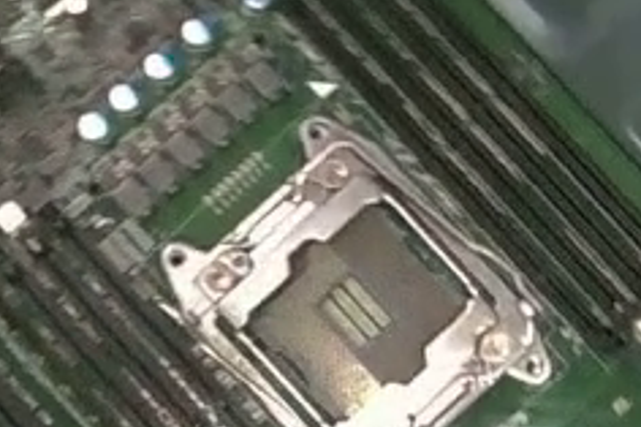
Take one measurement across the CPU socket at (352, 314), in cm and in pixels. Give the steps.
Real size ≈ 7.6 cm
Edge pixels: (262, 402), (448, 223)
Size in pixels = √((448 - 262)² + (402 - 223)²) = 258 px
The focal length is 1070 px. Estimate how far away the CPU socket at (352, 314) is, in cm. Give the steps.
Distance = focal length · real size / size in pixels = 1070 · 7.6 / 258 = 31.5 cm
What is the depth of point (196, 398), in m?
0.318
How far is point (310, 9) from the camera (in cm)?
32.0
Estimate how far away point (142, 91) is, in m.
0.323
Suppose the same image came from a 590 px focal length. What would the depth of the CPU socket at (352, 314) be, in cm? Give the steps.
Distance = focal length · real size / size in pixels = 590 · 7.6 / 258 = 17.4 cm
